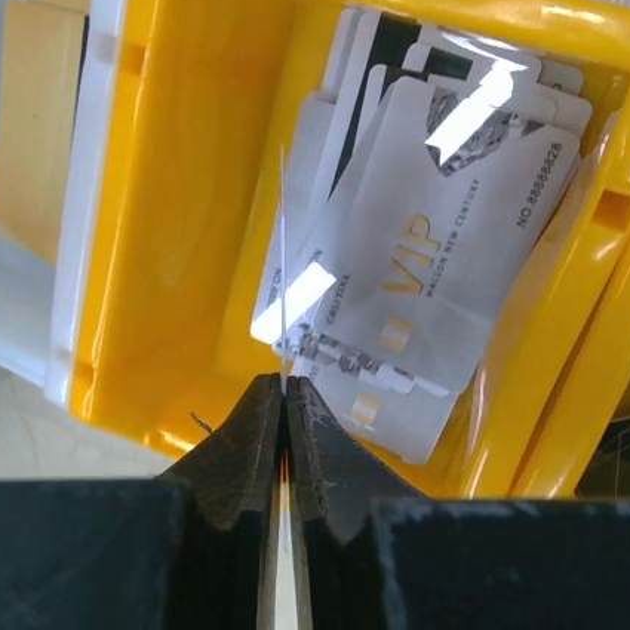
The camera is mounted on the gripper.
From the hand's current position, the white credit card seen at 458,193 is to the right.
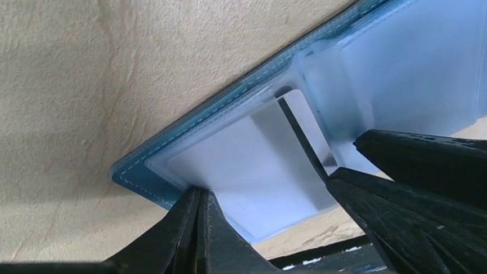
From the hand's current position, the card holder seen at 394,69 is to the right.
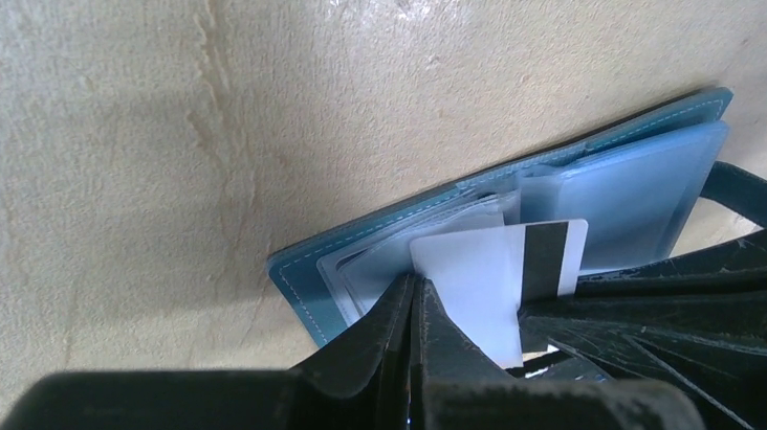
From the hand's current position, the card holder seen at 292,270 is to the left.
